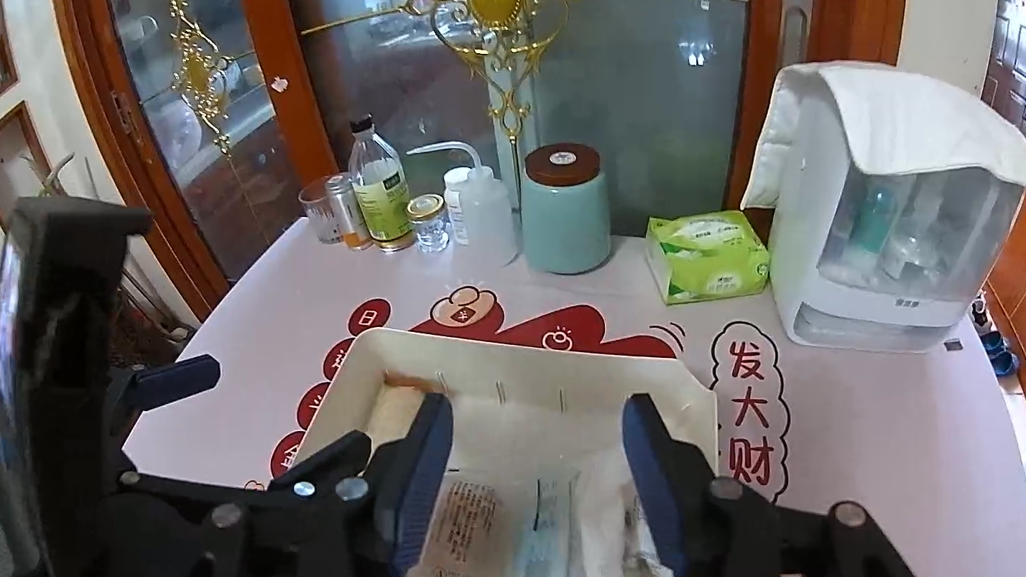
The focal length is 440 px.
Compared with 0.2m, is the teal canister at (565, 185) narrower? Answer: Yes.
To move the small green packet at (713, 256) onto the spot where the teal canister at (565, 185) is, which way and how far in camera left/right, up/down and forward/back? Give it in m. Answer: Left: 0.165m; up: 0.078m; forward: 0.012m.
